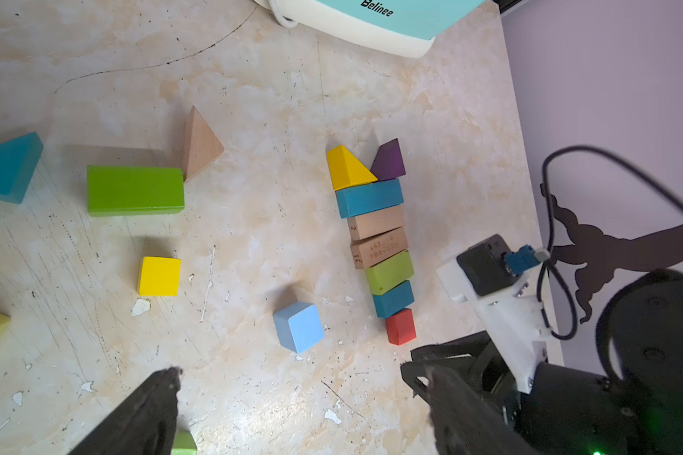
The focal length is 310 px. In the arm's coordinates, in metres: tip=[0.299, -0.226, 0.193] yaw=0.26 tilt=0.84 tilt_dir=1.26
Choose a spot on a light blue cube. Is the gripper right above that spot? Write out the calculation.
Light blue cube: pixel (298, 325)
Going straight down, the gripper lands at: (180, 325)
Offset right in the image ~ 0.090 m
Offset up in the image ~ -0.003 m
Image right, in the arm's axes = (cos(yaw), sin(yaw)) = (cos(0.26), sin(0.26)) = (0.966, 0.257)
Image up, in the arm's axes = (-sin(yaw), cos(yaw)) = (-0.257, 0.966)
Move = offset right * image right + offset up * image up = 0.090 * (0.966, 0.257) + (-0.003) * (-0.257, 0.966) = (0.088, 0.020) m
New position = tip + move = (0.299, -0.226) + (0.088, 0.020) = (0.387, -0.206) m
Distance to move = sqrt(0.088**2 + 0.020**2) = 0.090 m
Lined up (within 0.02 m)? 0.090 >= 0.02, so no
